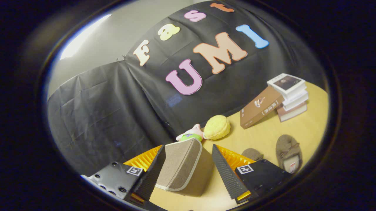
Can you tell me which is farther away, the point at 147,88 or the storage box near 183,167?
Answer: The point at 147,88.
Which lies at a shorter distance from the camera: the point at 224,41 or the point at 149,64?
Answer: The point at 224,41.
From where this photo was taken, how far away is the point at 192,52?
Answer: ~0.667 m.
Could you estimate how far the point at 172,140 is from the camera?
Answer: ~0.941 m.
